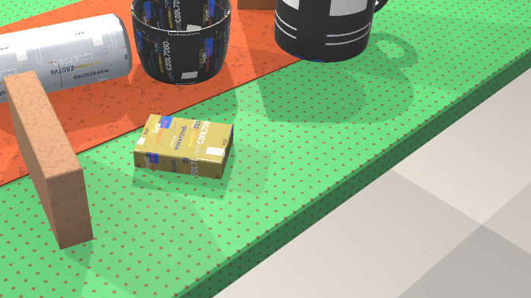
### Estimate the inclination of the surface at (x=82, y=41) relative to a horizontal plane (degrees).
39

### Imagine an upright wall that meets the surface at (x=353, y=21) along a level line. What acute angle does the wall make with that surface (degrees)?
0

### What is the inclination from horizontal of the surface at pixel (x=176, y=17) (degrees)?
83

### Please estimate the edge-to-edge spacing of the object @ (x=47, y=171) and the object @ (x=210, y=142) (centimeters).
5.1

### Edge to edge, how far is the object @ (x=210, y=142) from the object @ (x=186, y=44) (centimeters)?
5.7

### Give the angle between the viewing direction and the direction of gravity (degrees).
50

